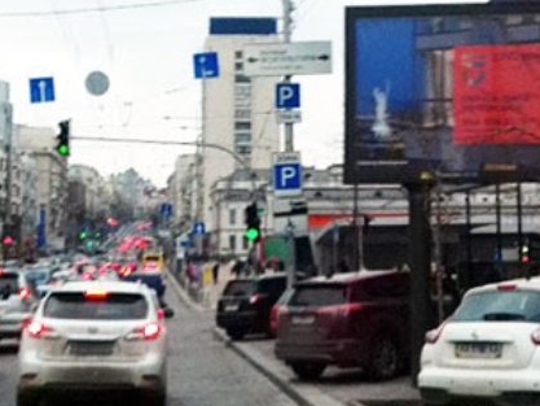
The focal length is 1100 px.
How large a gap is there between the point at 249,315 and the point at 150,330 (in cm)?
1621

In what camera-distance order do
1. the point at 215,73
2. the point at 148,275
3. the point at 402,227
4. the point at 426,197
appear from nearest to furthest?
1. the point at 426,197
2. the point at 215,73
3. the point at 402,227
4. the point at 148,275

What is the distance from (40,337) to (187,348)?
15.1 m

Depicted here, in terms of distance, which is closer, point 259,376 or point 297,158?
point 259,376

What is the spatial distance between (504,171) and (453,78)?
1470mm

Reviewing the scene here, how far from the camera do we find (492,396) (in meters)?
10.4

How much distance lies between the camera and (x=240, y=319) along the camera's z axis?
29558 mm

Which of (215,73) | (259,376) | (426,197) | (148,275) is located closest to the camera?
(426,197)

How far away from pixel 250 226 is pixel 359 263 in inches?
181

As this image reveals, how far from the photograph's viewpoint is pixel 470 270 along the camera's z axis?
24.0m

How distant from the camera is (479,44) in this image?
50.6ft

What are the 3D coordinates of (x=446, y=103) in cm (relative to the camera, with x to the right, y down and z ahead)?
(245, -139, 1556)

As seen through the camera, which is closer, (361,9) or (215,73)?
(361,9)

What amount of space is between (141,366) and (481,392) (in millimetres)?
4430

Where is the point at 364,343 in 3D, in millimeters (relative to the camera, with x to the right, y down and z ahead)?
(1516, 2253, 17854)

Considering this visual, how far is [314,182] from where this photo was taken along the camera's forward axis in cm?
6617

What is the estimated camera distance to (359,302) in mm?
18072

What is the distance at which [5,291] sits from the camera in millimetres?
26227

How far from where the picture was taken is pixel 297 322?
18.4 meters

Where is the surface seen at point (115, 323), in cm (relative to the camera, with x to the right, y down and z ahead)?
(-188, 147, 1336)

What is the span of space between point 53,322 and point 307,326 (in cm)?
591

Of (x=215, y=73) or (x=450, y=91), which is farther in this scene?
(x=215, y=73)

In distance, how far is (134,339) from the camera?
43.5 ft
